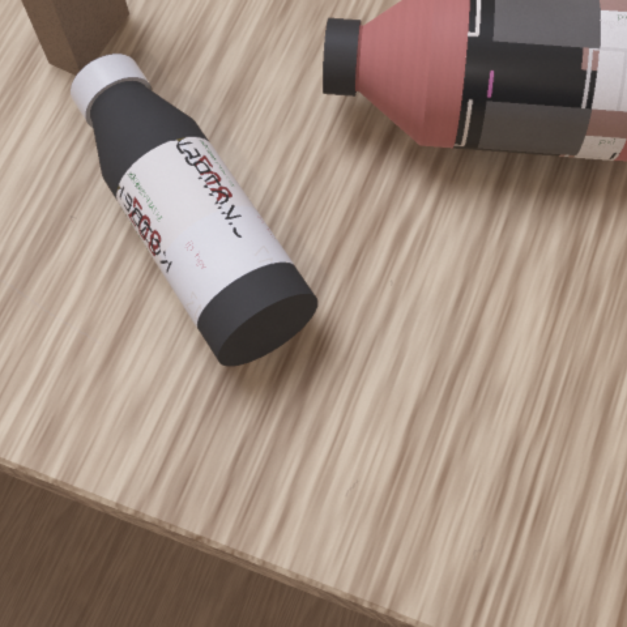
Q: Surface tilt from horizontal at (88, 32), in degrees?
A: ~90 deg.
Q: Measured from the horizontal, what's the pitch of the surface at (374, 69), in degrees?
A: ~59 deg.
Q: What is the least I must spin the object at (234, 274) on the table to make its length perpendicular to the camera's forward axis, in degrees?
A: ~58 deg.
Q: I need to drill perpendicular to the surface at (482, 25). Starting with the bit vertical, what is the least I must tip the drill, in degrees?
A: ~9 deg.
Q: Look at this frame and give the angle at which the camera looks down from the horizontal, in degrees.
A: ~67 deg.
